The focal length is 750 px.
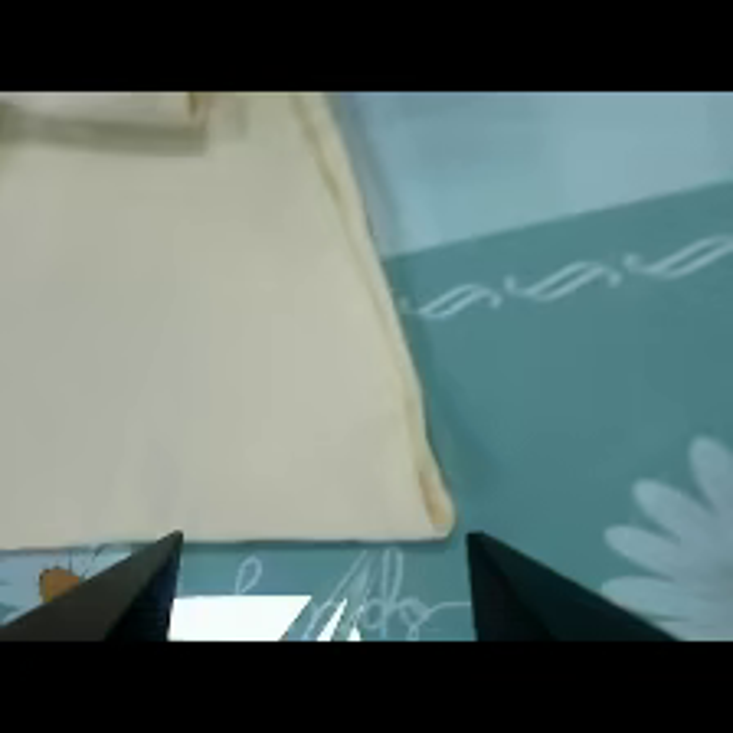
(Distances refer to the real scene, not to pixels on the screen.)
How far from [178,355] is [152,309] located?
0.021m

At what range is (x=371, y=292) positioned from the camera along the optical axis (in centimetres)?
26.1

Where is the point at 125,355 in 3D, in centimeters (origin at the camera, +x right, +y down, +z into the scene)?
(-8.1, -2.2, 31.8)

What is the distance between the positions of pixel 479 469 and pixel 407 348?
0.164 ft

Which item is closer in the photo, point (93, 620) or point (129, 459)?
point (93, 620)

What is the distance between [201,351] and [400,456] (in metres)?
0.091

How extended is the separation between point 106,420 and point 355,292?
136mm

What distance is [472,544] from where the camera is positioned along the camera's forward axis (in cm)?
19.1

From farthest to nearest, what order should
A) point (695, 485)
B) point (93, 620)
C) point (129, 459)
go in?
point (129, 459)
point (695, 485)
point (93, 620)

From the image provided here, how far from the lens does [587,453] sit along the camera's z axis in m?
0.247

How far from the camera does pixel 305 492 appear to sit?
298 millimetres

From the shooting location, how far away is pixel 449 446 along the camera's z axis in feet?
0.875

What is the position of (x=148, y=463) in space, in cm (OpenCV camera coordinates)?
(-7.5, 2.5, 33.1)

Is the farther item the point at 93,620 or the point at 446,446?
the point at 446,446

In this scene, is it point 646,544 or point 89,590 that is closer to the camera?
point 89,590

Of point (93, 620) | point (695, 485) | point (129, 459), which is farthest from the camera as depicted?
point (129, 459)

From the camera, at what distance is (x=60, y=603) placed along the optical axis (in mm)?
146

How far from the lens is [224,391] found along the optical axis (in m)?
0.301

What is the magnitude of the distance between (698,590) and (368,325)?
0.460 ft

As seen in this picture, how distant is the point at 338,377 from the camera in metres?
0.278

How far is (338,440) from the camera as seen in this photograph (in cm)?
28.5

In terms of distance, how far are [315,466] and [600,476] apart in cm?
10.4

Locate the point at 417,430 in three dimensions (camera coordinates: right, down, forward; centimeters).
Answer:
(3.6, 0.8, 27.0)
